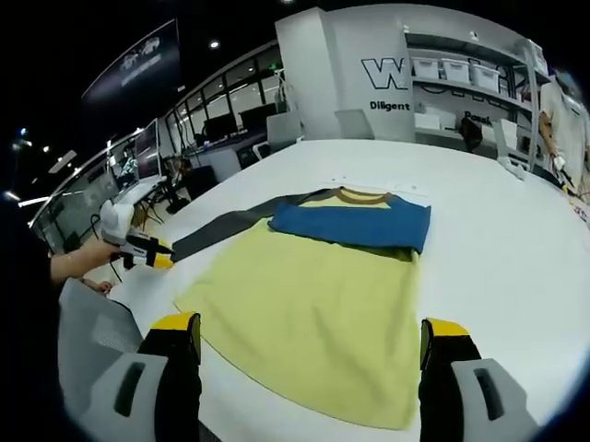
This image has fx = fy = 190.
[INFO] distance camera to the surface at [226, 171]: 7.3 feet.
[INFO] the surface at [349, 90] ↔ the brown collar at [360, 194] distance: 8.1 feet.
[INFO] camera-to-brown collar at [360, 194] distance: 1.5 feet.
